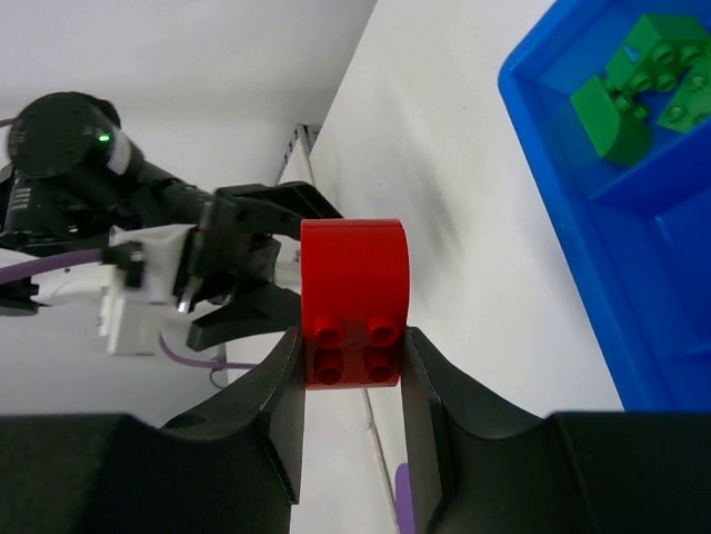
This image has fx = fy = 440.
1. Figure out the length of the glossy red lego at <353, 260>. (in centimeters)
Best guess, 5.2cm.
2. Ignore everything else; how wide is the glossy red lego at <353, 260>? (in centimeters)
Around 3.1cm across.
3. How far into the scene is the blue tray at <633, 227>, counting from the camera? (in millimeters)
Close to 223mm.
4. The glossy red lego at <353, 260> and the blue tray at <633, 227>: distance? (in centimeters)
They're about 17.2cm apart.
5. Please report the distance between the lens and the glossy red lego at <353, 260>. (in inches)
That's 5.0in.
